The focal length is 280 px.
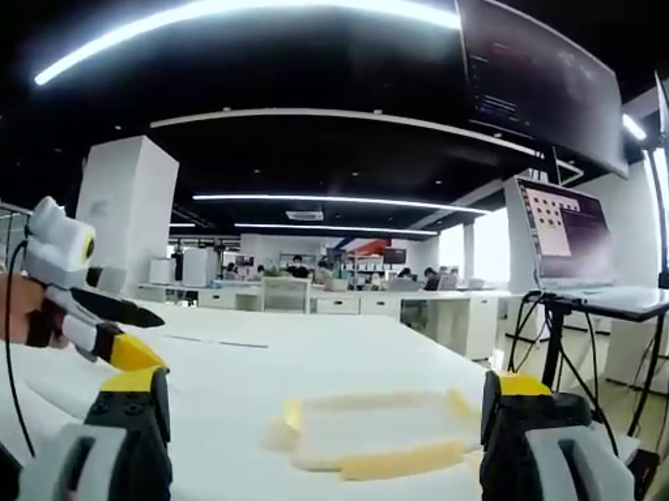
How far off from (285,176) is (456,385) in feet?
14.122

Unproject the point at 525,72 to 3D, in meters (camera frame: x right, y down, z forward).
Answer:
(0.414, -0.383, 0.390)

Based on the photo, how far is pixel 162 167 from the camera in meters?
3.083

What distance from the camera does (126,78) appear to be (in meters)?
1.741

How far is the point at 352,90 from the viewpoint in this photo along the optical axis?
2.430m

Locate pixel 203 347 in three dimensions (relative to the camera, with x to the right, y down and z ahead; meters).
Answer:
(-0.293, 0.218, 0.543)

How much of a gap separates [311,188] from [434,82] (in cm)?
295.3

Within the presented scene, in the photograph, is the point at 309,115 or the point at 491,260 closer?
the point at 309,115

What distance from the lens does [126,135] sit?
258.4 centimetres

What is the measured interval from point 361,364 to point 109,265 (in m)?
3.187

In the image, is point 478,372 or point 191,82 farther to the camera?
point 191,82

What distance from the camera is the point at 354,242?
509.2cm

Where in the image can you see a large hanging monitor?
[538, 75]

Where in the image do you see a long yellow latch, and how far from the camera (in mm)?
[400, 462], 181 mm

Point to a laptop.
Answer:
[565, 243]

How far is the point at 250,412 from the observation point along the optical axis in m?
0.284

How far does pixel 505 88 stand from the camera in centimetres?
39.5

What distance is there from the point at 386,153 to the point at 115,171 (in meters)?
3.525

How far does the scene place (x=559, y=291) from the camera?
0.345 metres

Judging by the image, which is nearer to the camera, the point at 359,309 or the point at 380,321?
the point at 380,321
